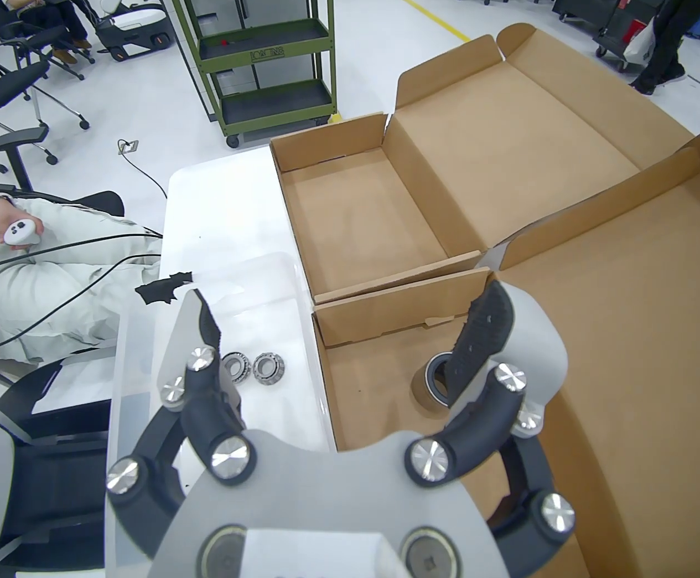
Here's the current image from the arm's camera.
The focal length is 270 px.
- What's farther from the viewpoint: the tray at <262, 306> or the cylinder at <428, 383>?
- The tray is farther.
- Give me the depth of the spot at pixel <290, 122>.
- I'd estimate 57.2 in.
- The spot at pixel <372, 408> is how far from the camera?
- Looks like 11.8 in.
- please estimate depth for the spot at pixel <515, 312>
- Roughly 3.3 in.
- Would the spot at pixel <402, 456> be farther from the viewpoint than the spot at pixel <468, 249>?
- No
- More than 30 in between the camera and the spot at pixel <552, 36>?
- No
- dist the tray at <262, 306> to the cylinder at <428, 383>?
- approx 9.3 in
